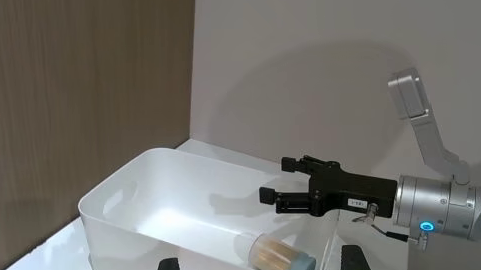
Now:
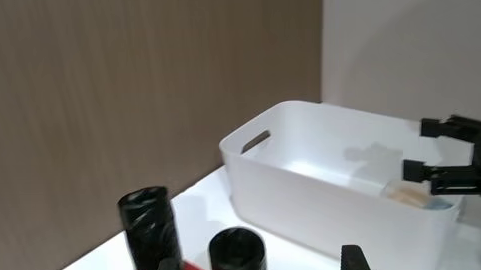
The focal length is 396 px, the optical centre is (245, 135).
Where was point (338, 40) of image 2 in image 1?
[207, 79]
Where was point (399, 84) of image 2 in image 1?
[264, 126]
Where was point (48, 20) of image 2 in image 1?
out of view
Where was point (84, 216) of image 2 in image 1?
out of view
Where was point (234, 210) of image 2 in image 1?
out of view
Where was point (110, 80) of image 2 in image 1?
out of view
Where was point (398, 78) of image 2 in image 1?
[263, 120]
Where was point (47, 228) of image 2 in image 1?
out of view
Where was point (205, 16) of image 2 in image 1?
[62, 54]
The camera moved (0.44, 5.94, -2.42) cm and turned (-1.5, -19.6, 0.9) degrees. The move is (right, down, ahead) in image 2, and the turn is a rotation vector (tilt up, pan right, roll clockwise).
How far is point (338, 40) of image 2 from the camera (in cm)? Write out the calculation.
Same point in image 1: (207, 79)
Lens distortion: small
With the camera's turn undone = (207, 79) rotated by (1.5, 19.6, -0.9) degrees = (344, 66)
Parallax in y = 66 − 40 = 26 px
Pixels from centre = 66 − 135 = -69 px
Depth = (focal length × move down − pixels from centre × move ahead) / parallax = (396 × 5.94 − (-69) × (-2.42)) / 26 = (2352.24 − 166.98) / 26 = 2185.26 / 26 = 84.0 cm
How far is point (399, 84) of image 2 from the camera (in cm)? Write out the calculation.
Same point in image 1: (264, 126)
Lens distortion: small
With the camera's turn undone = (264, 126) rotated by (1.5, 19.6, -0.9) degrees = (408, 113)
Parallax in y = 113 − 84 = 29 px
Pixels from centre = 113 − 135 = -22 px
Depth = (focal length × move down − pixels from centre × move ahead) / parallax = (396 × 5.94 − (-22) × (-2.42)) / 29 = (2352.24 − 53.24) / 29 = 2299 / 29 = 79.3 cm
